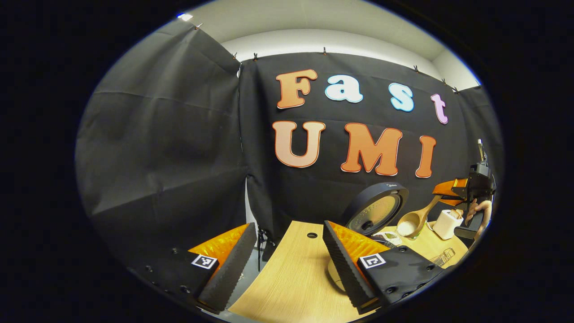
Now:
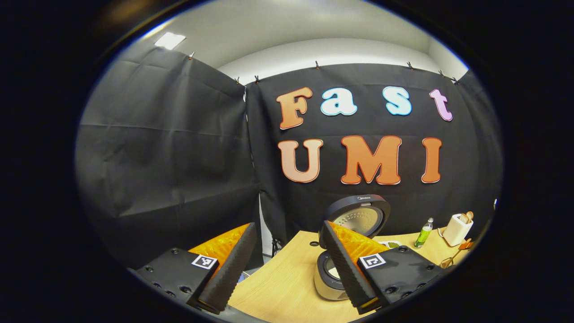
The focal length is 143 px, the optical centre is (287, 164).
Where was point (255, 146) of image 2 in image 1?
[245, 125]
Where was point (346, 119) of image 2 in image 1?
[350, 106]
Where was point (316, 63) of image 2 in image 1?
[324, 49]
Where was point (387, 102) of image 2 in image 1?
[392, 97]
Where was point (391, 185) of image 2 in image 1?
[388, 176]
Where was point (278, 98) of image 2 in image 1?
[278, 77]
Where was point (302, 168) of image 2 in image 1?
[299, 151]
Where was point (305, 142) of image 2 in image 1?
[305, 124]
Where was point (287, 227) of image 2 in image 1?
[274, 216]
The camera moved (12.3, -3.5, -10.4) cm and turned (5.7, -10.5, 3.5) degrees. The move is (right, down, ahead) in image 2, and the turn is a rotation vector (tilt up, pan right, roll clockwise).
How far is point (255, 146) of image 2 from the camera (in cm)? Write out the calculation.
Match in image 1: (245, 125)
Lens distortion: too large to triangulate
Depth ≈ 109.7 cm
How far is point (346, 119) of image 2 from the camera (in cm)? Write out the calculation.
Match in image 1: (350, 106)
Lens distortion: too large to triangulate
Depth ≈ 79.0 cm
